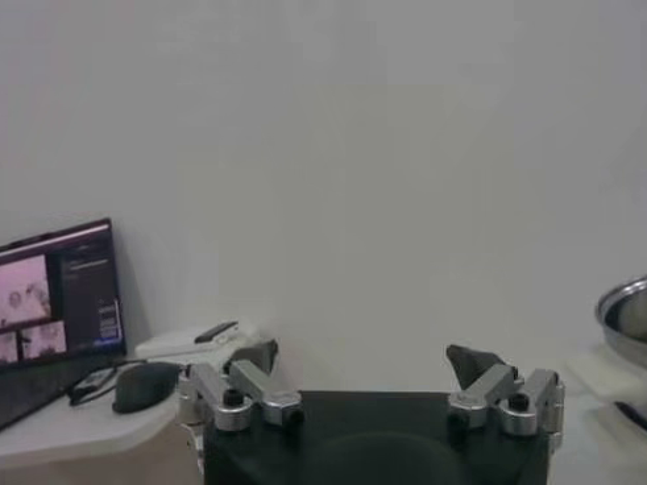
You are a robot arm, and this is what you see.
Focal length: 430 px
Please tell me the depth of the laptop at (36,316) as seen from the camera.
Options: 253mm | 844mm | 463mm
844mm
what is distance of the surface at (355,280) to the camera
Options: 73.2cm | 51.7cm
73.2cm
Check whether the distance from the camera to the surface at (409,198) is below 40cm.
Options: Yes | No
No
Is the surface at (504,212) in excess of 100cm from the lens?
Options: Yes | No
No
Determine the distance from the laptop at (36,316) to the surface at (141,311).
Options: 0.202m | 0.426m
0.202m
